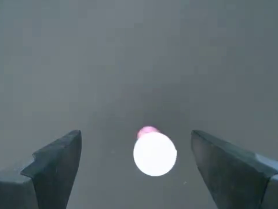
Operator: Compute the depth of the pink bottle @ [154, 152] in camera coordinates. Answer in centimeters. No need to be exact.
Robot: 12 cm
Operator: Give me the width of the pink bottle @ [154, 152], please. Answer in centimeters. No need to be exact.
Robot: 3 cm
